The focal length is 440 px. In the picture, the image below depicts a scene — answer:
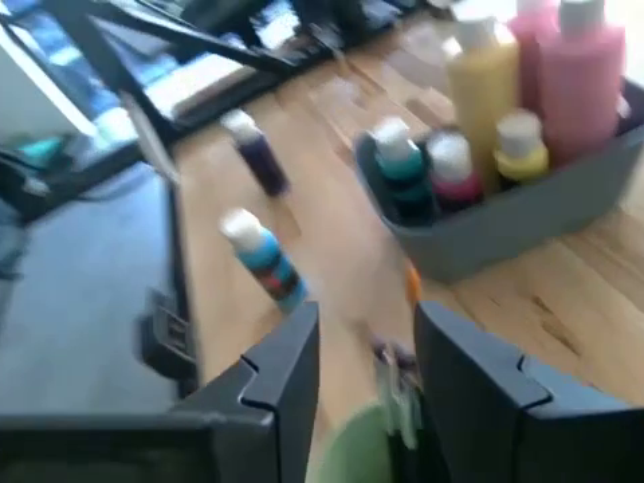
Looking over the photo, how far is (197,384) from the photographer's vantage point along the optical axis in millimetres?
378

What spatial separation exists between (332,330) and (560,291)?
176 millimetres

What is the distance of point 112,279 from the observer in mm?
2059

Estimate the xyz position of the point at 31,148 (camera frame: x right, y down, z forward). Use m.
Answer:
(-2.148, -0.690, 3.252)

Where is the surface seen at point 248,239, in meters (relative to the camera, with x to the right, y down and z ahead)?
(-0.056, -0.002, 0.338)

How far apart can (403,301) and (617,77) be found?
0.700 feet

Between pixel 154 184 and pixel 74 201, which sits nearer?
pixel 154 184

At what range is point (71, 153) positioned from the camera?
322.8 centimetres

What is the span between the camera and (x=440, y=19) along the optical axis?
0.656m

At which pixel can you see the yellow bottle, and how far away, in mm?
(486, 73), 287 mm

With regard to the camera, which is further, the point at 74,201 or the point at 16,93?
the point at 16,93

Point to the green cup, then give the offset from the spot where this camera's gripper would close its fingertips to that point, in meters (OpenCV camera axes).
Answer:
(352, 450), offset (0.000, 0.074, 0.084)

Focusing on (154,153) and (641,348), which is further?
(154,153)

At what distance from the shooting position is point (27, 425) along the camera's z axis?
0.114ft

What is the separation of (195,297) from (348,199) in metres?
0.190

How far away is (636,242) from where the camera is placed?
31.0 centimetres

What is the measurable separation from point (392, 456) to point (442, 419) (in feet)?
0.392

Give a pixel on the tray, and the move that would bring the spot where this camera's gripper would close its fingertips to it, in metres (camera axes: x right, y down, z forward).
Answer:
(540, 207), offset (0.138, -0.042, 0.189)

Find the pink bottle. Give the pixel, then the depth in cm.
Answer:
[580, 67], 26.1 cm

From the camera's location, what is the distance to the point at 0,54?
117.63 inches

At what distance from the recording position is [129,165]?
72.1 centimetres
